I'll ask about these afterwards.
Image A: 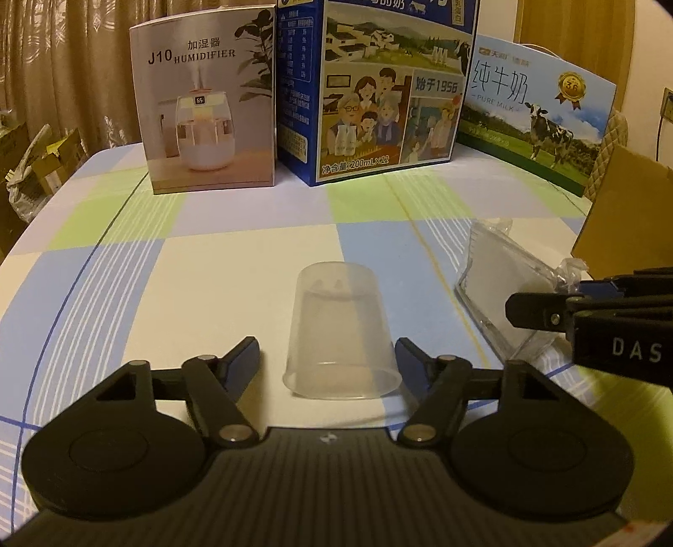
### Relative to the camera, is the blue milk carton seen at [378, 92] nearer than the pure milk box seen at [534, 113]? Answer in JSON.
{"value": true}

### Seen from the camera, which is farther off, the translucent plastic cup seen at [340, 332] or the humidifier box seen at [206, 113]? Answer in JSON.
{"value": "humidifier box"}

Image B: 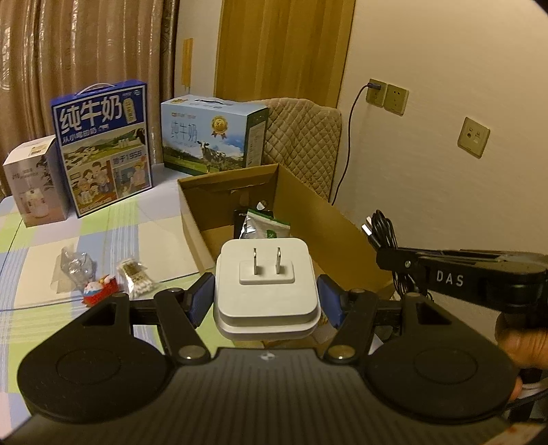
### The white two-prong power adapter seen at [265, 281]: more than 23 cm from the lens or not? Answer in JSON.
{"value": false}

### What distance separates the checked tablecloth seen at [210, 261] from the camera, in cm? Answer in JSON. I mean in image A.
{"value_cm": 22.5}

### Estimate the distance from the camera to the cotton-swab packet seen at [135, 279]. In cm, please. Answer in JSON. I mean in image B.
{"value_cm": 37.6}

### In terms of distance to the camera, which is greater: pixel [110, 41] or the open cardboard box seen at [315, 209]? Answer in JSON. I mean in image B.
{"value": "pixel [110, 41]"}

